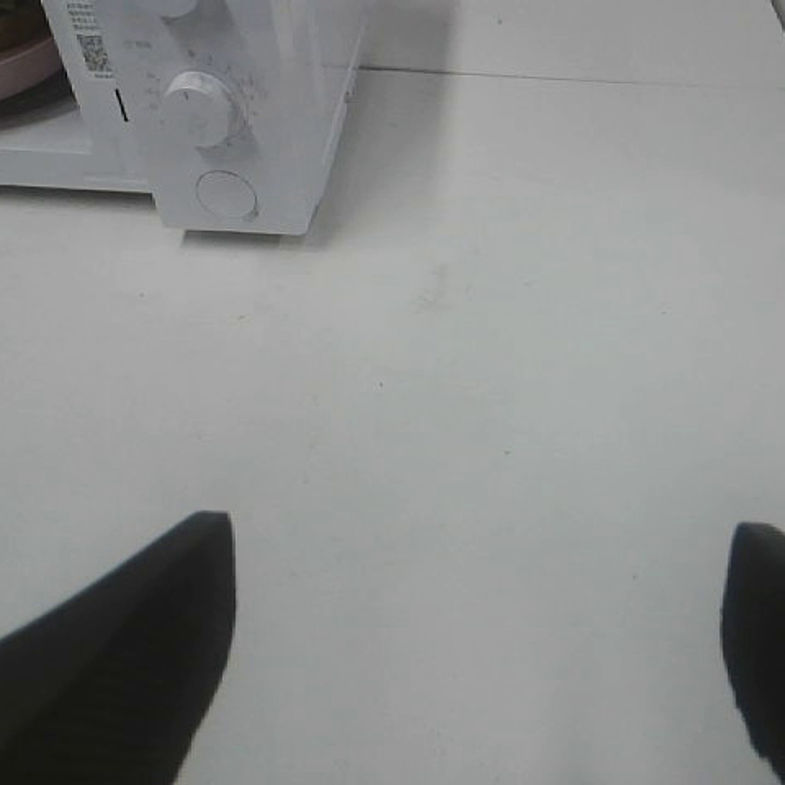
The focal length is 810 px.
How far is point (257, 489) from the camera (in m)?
0.41
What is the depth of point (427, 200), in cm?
57.0
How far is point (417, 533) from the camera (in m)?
0.40
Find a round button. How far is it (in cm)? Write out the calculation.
Position in the image: (224, 195)
Edge pixels: (197, 194), (255, 194)
Size in the image = 255 - 197 = 58 px
Actual size: about 3.6 cm
Depth = focal length * actual size / size in the image = 810 * 3.6 / 58 = 50.3 cm
